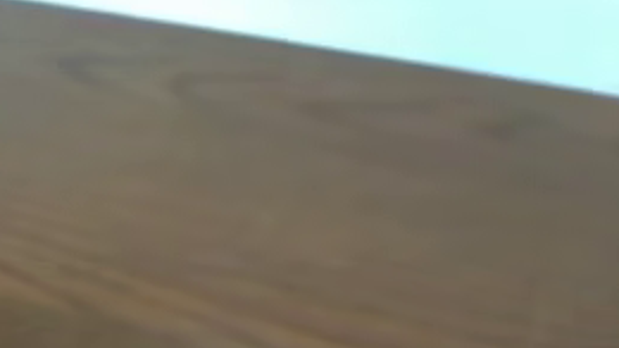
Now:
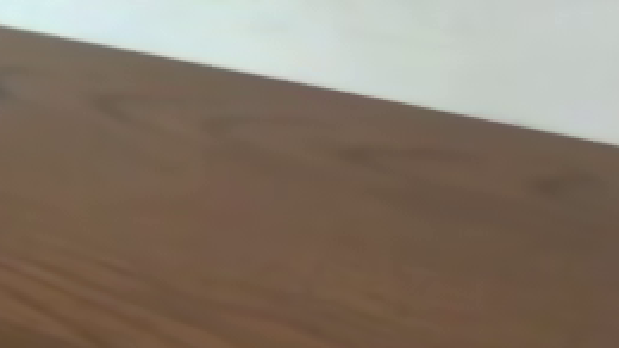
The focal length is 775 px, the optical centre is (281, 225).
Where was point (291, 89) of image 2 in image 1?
[255, 43]
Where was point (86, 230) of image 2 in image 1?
[63, 197]
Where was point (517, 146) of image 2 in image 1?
[477, 92]
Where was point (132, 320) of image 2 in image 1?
[112, 284]
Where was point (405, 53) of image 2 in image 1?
[366, 3]
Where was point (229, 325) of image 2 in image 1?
[205, 284]
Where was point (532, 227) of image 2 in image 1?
[490, 173]
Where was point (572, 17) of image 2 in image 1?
out of view
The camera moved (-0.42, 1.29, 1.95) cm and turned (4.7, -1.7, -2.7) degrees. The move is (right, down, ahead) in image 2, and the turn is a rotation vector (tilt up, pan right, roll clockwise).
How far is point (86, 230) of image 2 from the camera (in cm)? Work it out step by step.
Same point in image 1: (63, 197)
Lens distortion: small
With the camera's turn undone = (63, 197) rotated by (-4.7, 1.7, 2.7) degrees = (88, 251)
Disparity in y = 251 - 230 = 21 px
Pixels from centre = 251 - 225 = 26 px
Depth = (focal length * move down - pixels from centre * move ahead) / disparity = (775 * 1.29 - 26 * 1.95) / 21 = (999.75 - 50.7) / 21 = 949.05 / 21 = 45.2 cm
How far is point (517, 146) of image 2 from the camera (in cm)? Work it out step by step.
Same point in image 1: (477, 92)
Lens distortion: small
With the camera's turn undone = (477, 92) rotated by (-4.7, 1.7, 2.7) degrees = (504, 166)
Disparity in y = 166 - 146 = 20 px
Pixels from centre = 166 - 225 = -59 px
Depth = (focal length * move down - pixels from centre * move ahead) / disparity = (775 * 1.29 - (-59) * 1.95) / 20 = (999.75 - (-115.05)) / 20 = 1114.8 / 20 = 55.7 cm
